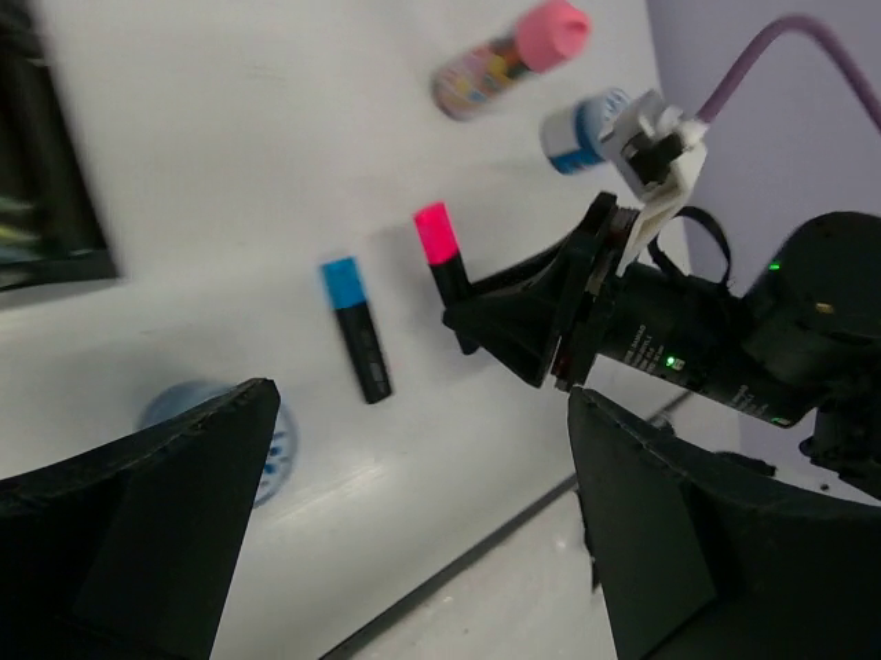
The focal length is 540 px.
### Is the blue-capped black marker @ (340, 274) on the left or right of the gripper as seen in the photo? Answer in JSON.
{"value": "left"}

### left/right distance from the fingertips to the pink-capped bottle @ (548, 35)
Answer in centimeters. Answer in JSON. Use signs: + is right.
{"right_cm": 7.5}

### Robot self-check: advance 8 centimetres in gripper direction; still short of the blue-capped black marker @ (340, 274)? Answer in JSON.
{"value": true}

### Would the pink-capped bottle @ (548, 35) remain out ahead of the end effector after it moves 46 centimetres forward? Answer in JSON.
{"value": false}

